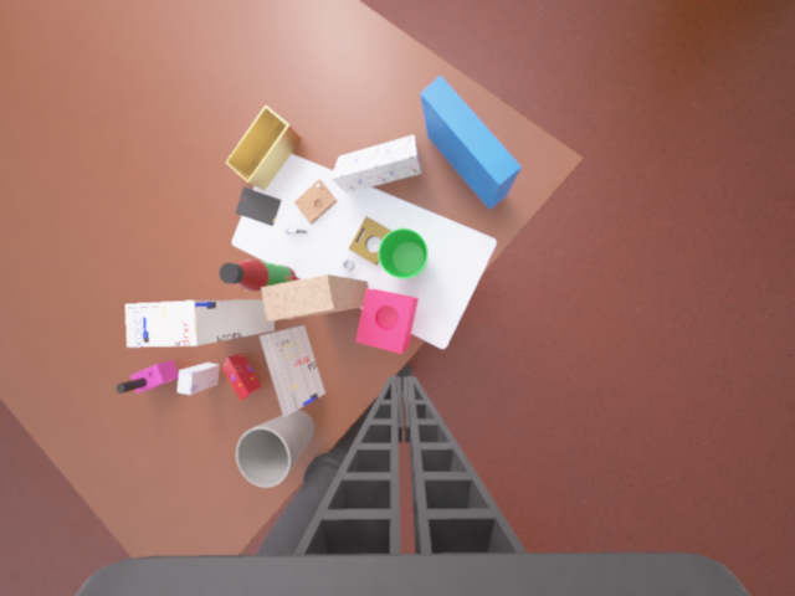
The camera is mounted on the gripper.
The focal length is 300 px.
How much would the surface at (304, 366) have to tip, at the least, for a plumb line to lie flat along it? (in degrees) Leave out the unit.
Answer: 15
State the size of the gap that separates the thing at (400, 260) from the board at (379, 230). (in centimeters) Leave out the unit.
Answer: 1.2
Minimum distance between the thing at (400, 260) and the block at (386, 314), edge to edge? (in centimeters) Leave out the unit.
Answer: 2.5
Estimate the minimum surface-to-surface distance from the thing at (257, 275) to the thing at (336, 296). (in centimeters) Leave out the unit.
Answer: 5.1
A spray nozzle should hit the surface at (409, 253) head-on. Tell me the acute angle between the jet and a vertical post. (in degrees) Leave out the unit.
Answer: 0
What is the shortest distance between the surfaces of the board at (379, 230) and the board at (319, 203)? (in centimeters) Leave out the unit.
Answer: 6.3
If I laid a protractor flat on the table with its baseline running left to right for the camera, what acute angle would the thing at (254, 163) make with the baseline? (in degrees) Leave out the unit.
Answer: 49
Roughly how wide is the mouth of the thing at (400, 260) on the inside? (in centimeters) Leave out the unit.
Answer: 7.3
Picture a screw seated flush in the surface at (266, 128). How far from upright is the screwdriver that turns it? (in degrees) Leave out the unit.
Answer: 89
